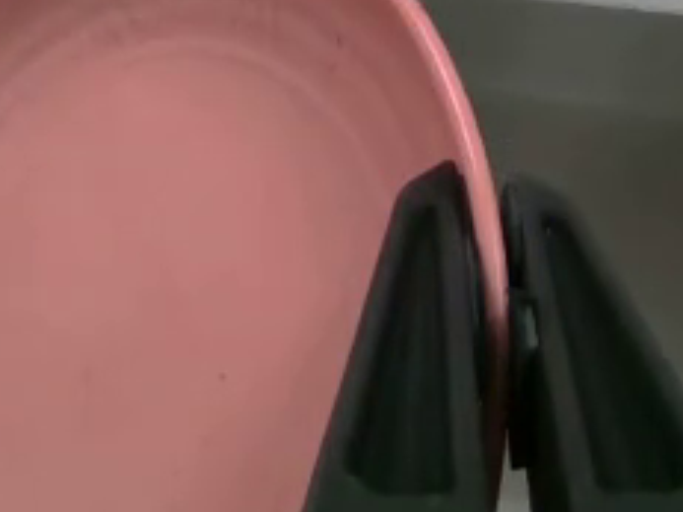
* **spatial distance the pink plate at (99, 288) to point (164, 196):** 2.1 cm
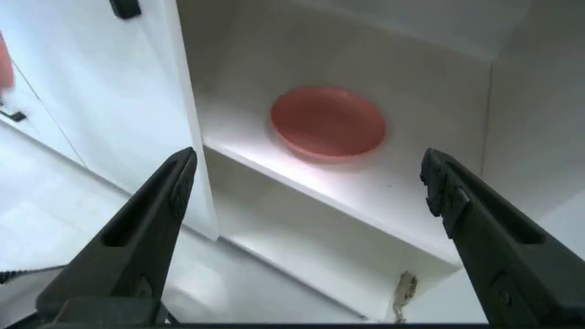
* **spatial distance point (101, 243) to point (548, 313):** 10.1 cm
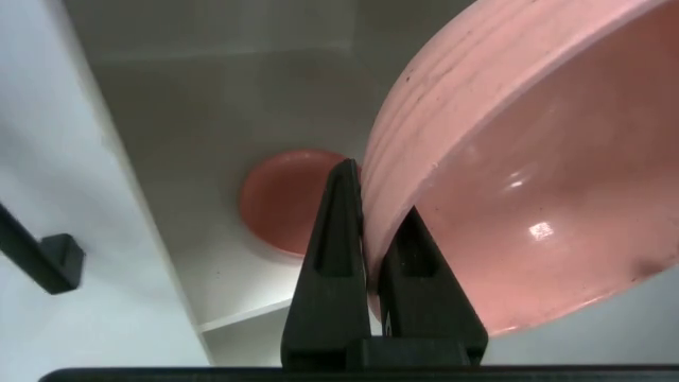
* **spatial distance point (150, 334) to the pink plate at (282, 202):** 20.4 cm
